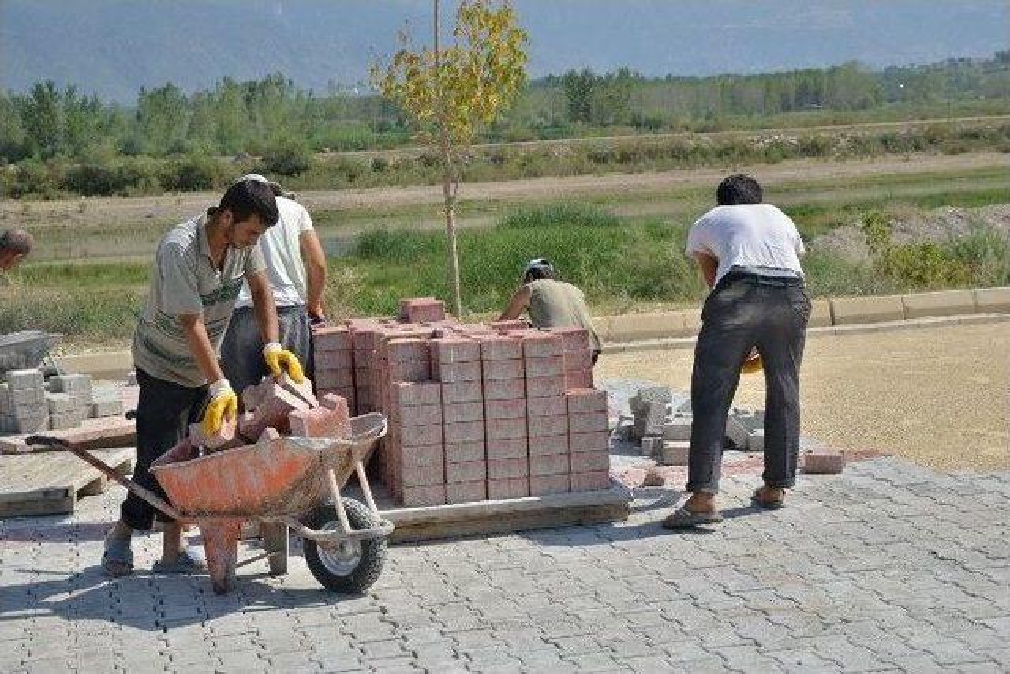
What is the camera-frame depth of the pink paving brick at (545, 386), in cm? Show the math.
Edge pixels: (525, 388), (565, 385)
Actual span across the line of sight ≈ 18.8 cm
Span in pixels = sqrt((565 - 525)^2 + (388 - 385)^2) = 40 px
Focal length ≈ 1940 px
Distance from the camera = focal length * actual span / span in pixels = 1940 * 18.8 / 40 = 911.8 cm
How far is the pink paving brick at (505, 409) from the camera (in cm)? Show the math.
Edge pixels: (485, 410), (525, 408)
Actual span across the line of sight ≈ 18.9 cm
Span in pixels = sqrt((525 - 485)^2 + (410 - 408)^2) = 40 px
Distance from the camera = focal length * actual span / span in pixels = 1940 * 18.9 / 40 = 916.6 cm
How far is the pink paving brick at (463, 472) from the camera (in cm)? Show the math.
Edge pixels: (445, 473), (486, 471)
Actual span across the line of sight ≈ 19.2 cm
Span in pixels = sqrt((486 - 445)^2 + (473 - 471)^2) = 41 px
Distance from the camera = focal length * actual span / span in pixels = 1940 * 19.2 / 41 = 908.5 cm
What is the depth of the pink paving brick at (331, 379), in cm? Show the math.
Edge pixels: (313, 380), (353, 379)
Actual span across the line of sight ≈ 19.9 cm
Span in pixels = sqrt((353 - 313)^2 + (380 - 379)^2) = 40 px
Distance from the camera = focal length * actual span / span in pixels = 1940 * 19.9 / 40 = 965.1 cm
